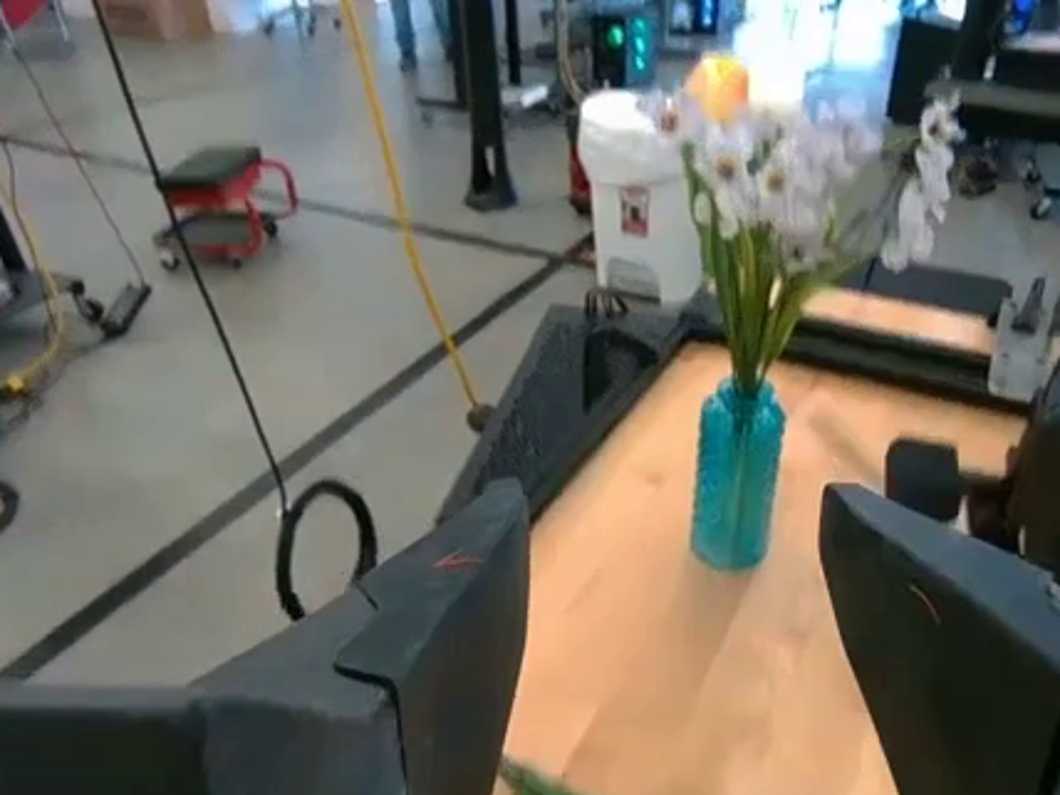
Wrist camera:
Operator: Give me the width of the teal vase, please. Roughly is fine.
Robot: 0.05 m
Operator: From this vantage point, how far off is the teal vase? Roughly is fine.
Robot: 0.51 m
